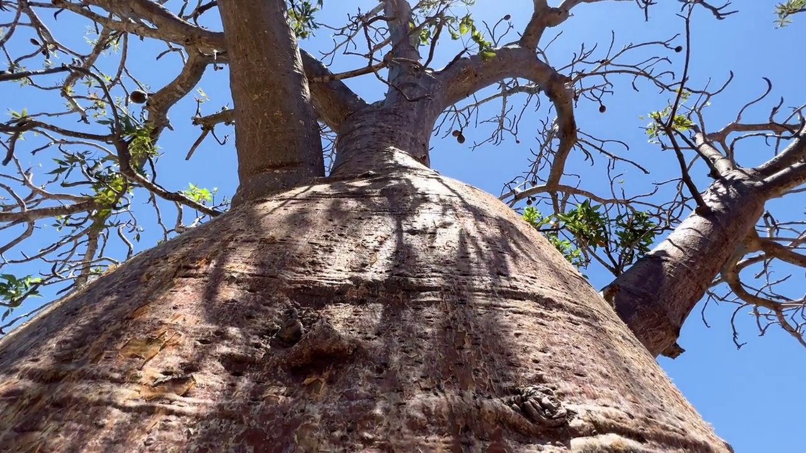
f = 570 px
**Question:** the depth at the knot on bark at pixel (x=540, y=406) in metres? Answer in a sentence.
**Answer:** Its depth is about 1.25 m.

